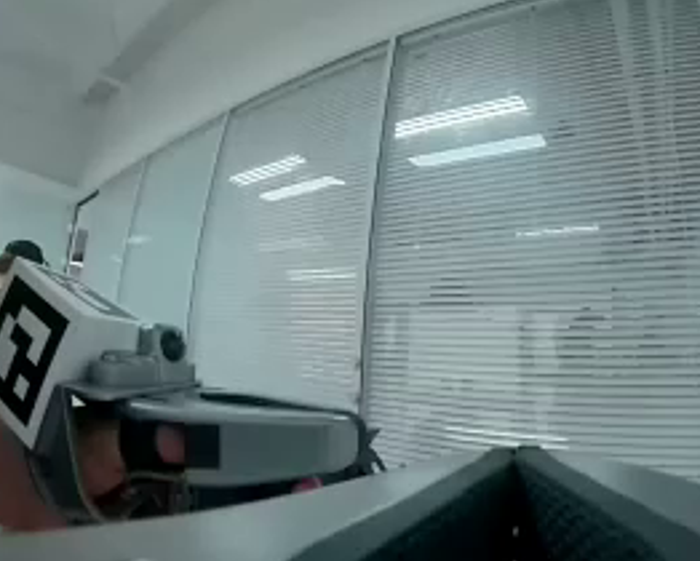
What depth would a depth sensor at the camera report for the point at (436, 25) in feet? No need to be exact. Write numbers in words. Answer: five feet
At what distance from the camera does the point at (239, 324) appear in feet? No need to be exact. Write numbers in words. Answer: six feet
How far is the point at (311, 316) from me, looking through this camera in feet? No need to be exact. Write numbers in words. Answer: five feet
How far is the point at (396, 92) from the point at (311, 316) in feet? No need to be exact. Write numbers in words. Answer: three feet
